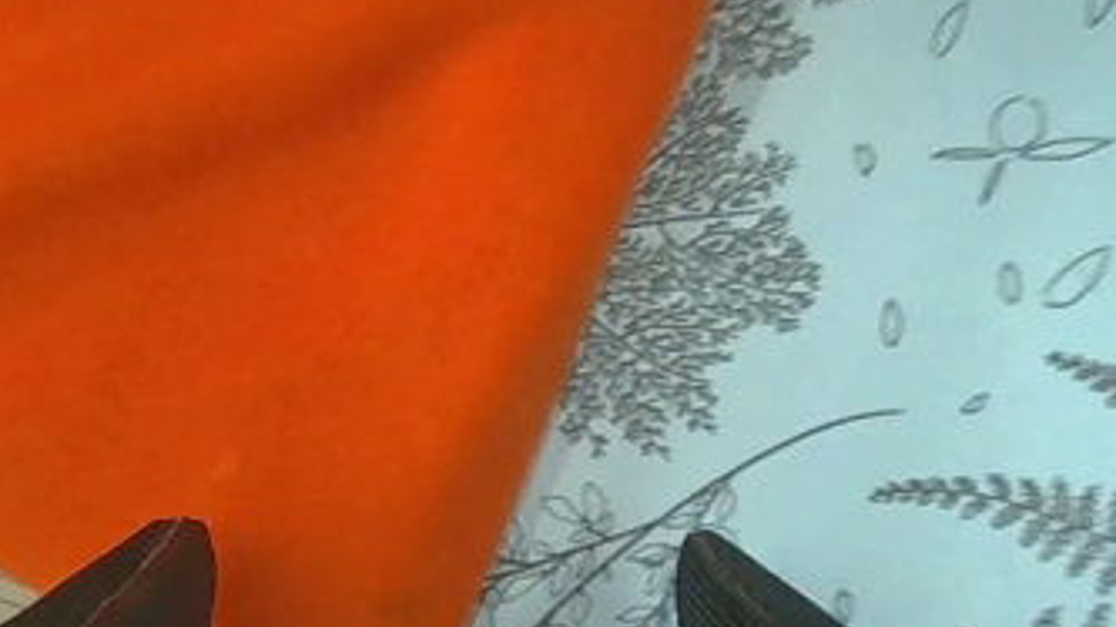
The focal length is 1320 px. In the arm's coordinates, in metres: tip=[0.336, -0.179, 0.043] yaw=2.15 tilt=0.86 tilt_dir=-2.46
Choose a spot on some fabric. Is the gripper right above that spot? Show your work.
Fabric: at (8, 11)
Spot straight below the gripper: (454, 531)
Gap right in the image ≈ -0.057 m
Gap up in the image ≈ 0.065 m
Image right, in the arm's axes = (cos(yaw), sin(yaw)) = (cos(2.15), sin(2.15)) = (-0.547, 0.837)
Image up, in the arm's axes = (-sin(yaw), cos(yaw)) = (-0.837, -0.547)
Move = gap right × image right + gap up × image up = -0.057 × (-0.547, 0.837) + 0.065 × (-0.837, -0.547) = (-0.023, -0.083) m
New position = tip + move = (0.336, -0.179) + (-0.023, -0.083) = (0.313, -0.262) m
Distance to move = √((-0.023)² + (-0.083)²) = 0.086 m
Lined up (within 0.02 m)? 0.086 ≥ 0.02, so no
